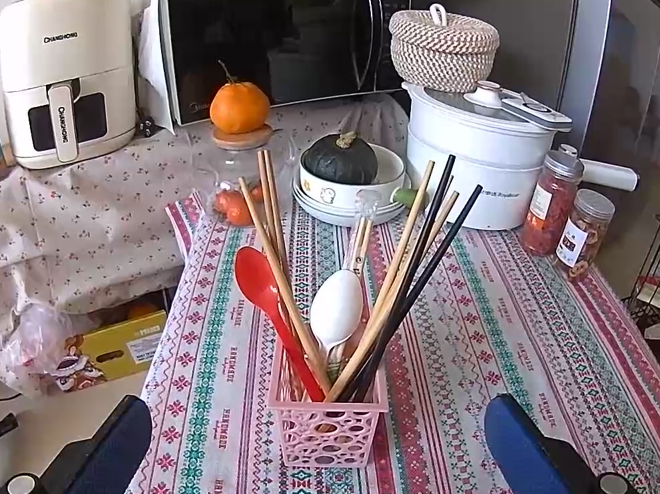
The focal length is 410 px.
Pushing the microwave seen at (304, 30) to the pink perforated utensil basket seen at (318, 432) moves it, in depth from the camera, closer
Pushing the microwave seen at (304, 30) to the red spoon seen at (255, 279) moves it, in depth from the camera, closer
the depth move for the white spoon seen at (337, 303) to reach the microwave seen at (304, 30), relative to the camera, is farther
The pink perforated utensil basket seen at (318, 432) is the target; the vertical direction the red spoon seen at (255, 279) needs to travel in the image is down.
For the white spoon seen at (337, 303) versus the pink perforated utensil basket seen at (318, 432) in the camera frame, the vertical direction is up.
